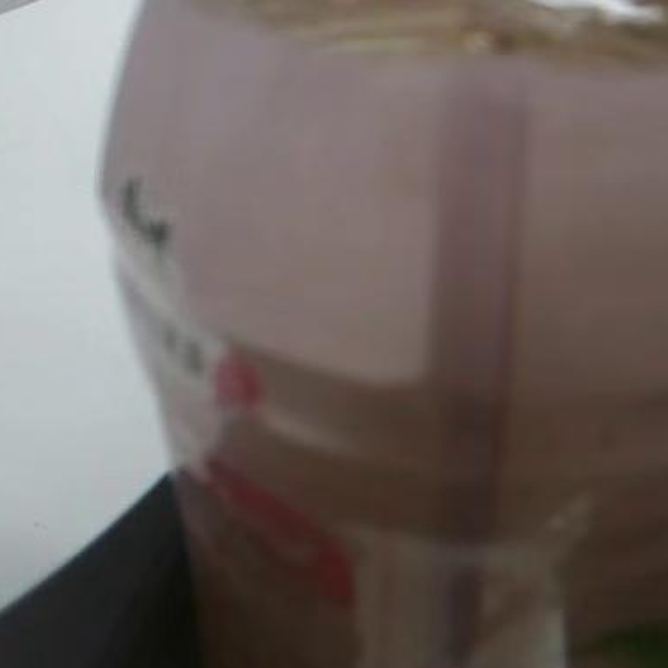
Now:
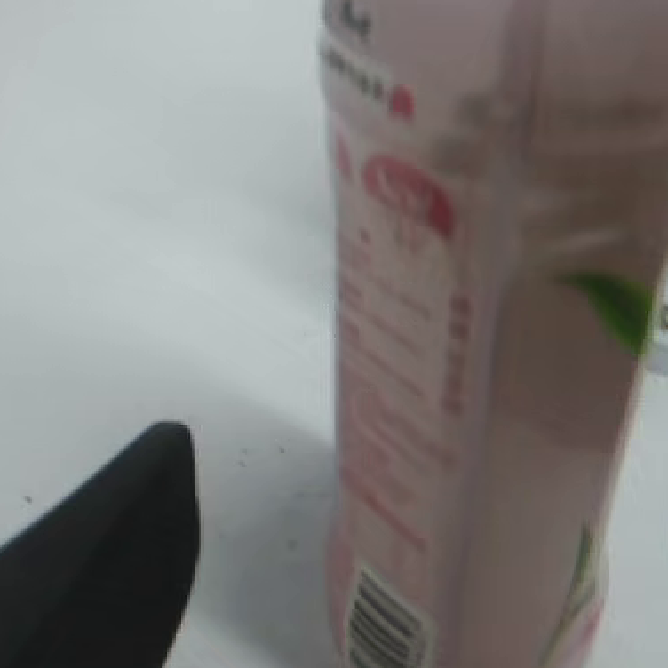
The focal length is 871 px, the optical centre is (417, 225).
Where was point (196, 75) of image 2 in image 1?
[75, 175]
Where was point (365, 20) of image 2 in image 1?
[161, 228]
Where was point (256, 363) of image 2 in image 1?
hidden
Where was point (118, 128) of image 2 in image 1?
out of view
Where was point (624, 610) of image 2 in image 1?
out of view
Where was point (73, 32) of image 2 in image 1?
out of view
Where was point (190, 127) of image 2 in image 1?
[68, 241]
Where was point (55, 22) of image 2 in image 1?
out of view
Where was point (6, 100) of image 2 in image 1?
out of view
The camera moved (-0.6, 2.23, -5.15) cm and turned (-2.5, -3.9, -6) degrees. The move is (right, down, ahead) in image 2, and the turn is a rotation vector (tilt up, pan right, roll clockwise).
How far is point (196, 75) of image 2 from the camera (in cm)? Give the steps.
Match in image 1: (75, 175)
Lens distortion: small
Without the rotation = (75, 175) rotated by (2.5, 3.9, 6) degrees = (149, 107)
Parallax in x = 149 − 196 = -47 px
Pixels from centre = 149 − 417 = -268 px
Depth = (focal length × move right − pixels from centre × move ahead) ÷ parallax = (871 × (-0.6) − (-268) × (-5.15)) ÷ (-47) = (-522.6 − 1380.2) ÷ (-47) = -1902.8 ÷ (-47) = 40.5 cm
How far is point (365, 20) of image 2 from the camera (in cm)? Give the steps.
Match in image 1: (161, 228)
Lens distortion: small
Without the rotation = (161, 228) rotated by (2.5, 3.9, 6) degrees = (227, 167)
Parallax in y = 167 − 20 = 147 px
Pixels from centre = 167 − 225 = -58 px
Depth = (focal length × move down − pixels from centre × move ahead) ÷ parallax = (871 × 2.23 − (-58) × (-5.15)) ÷ 147 = (1942.33 − 298.7) ÷ 147 = 1643.63 ÷ 147 = 11.2 cm
